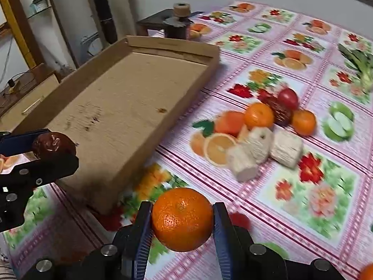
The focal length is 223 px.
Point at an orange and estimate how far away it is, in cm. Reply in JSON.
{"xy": [182, 219], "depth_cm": 10.1}
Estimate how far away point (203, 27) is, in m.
0.491
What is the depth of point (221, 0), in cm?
129.6
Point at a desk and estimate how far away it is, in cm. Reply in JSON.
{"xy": [337, 191], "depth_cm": 19.2}
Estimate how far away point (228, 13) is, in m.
0.549
